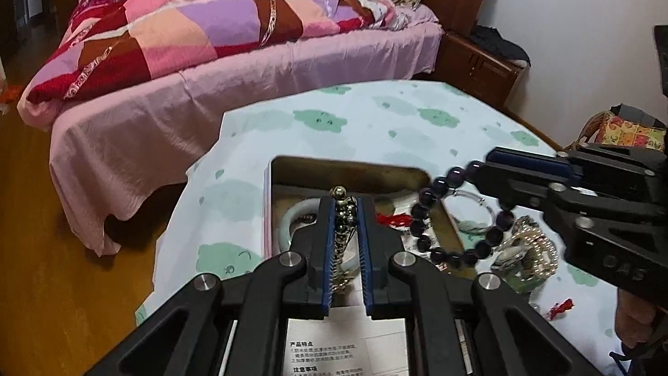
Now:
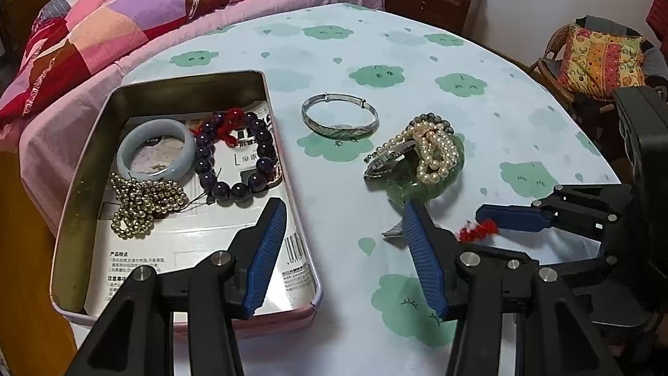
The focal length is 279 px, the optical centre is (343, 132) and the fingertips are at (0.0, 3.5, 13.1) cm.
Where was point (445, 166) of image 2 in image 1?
[554, 268]
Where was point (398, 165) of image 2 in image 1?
[519, 262]
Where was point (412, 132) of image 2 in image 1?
[523, 235]
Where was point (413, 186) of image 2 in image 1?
[530, 280]
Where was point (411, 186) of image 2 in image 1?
[529, 280]
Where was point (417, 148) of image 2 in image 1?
[533, 251]
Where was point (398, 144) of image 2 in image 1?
[517, 246]
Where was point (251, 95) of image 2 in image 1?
[409, 186]
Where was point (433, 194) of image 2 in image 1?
[538, 285]
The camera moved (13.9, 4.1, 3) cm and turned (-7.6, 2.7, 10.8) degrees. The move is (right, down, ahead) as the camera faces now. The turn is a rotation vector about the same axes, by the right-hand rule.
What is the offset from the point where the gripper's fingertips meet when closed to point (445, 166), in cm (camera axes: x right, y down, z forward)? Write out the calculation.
Same point in image 1: (554, 268)
Lens distortion: too large to triangulate
Depth by eye ~ 17.8 cm
Right of the camera ~ 6.9 cm
Down from the camera ~ 2.3 cm
Offset = (right, down, depth) - fingertips = (6.9, 2.3, 17.8) - (0.0, 3.5, 13.1) = (6.9, -1.2, 4.7) cm
Would the fingertips close on that exact spot? no
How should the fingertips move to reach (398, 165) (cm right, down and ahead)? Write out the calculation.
Same point in image 1: (519, 262)
Lens distortion: too large to triangulate
Depth by eye ~ 20.1 cm
Right of the camera = (x - centre x) * depth / focal length = (398 - 343) * 20.1 / 279 = 4.0 cm
Down from the camera = (y - centre y) * depth / focal length = (165 - 132) * 20.1 / 279 = 2.4 cm
Offset = (right, down, depth) - fingertips = (4.0, 2.4, 20.1) - (0.0, 3.5, 13.1) = (4.0, -1.1, 7.0) cm
Would the fingertips close on that exact spot? no
